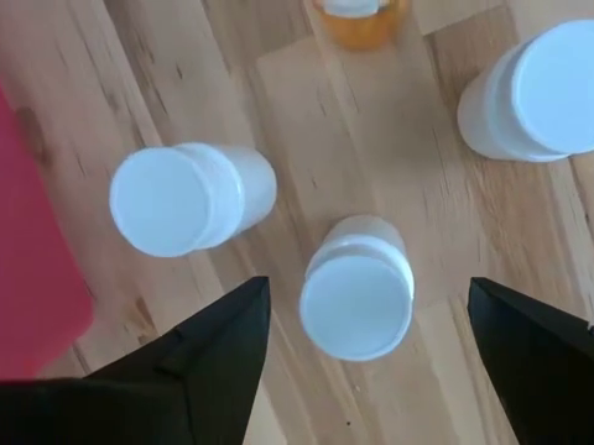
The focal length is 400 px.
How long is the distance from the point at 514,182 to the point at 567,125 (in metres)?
0.074

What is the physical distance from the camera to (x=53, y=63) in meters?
0.208

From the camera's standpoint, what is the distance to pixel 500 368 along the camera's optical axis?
0.085 m

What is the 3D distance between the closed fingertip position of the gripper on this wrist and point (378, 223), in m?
0.071

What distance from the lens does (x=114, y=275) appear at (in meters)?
0.221

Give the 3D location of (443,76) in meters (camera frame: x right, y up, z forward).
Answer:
(0.065, 0.065, 0.172)

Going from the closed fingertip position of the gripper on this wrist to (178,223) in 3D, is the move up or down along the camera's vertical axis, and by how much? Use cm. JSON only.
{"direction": "up", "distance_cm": 1.8}

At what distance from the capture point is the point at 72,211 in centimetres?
22.0

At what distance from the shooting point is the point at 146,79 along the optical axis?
7.87 inches

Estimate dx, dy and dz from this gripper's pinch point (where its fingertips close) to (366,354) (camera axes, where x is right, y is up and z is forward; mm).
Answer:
(0, -23, 18)

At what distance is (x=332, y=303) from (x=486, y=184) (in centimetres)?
10.0

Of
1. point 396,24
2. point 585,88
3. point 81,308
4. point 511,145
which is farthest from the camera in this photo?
point 81,308

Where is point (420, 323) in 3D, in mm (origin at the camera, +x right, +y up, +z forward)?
(61, -50, 192)

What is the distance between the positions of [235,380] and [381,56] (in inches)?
5.92

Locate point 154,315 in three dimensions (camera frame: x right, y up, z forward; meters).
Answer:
(-0.075, -0.050, 0.221)

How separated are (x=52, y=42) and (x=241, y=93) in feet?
0.320

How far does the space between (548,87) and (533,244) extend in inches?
3.76

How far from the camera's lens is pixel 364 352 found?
12.5 cm

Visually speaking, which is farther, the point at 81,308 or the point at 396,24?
the point at 81,308

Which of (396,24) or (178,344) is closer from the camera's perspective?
(178,344)

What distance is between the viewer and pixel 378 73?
0.177 m

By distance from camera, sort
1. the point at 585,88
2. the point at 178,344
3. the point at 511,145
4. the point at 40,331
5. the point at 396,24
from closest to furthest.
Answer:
the point at 178,344
the point at 585,88
the point at 511,145
the point at 396,24
the point at 40,331

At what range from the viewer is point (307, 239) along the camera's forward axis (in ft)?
0.645

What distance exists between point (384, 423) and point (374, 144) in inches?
5.64

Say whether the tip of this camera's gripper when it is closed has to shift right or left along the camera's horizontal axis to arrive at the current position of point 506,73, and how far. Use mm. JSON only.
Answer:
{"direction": "right", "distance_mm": 39}

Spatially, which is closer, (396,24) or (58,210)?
(396,24)

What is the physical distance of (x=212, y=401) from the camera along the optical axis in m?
0.070
